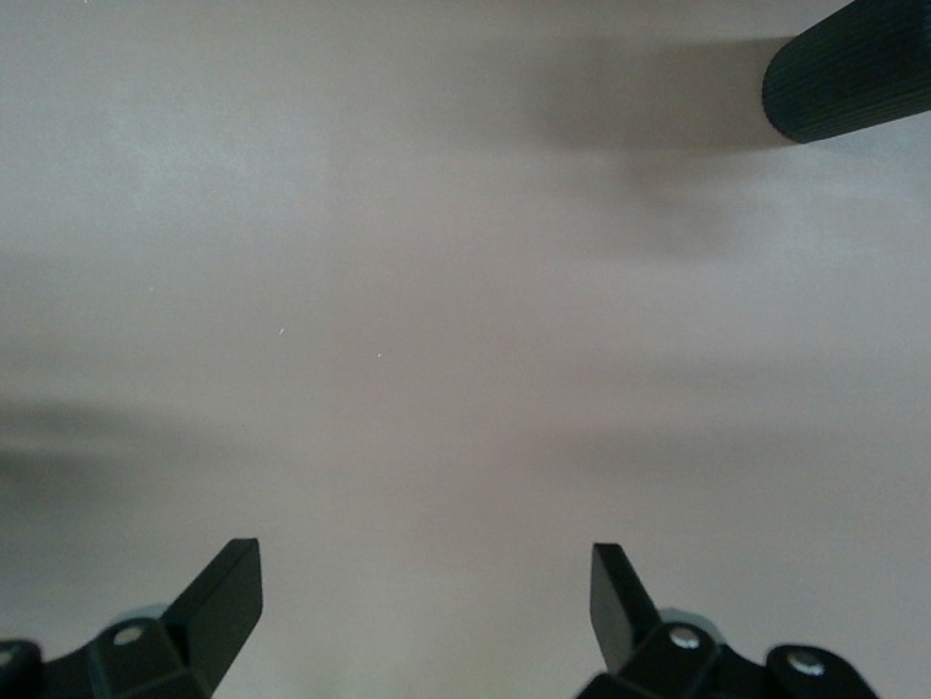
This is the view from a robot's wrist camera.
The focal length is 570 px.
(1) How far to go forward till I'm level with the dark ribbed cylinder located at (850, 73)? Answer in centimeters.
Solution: 25.9
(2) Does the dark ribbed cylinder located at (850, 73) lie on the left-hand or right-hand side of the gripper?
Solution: right
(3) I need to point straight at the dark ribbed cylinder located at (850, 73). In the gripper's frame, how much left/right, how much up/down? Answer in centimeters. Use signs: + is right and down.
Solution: 28.4, -22.9
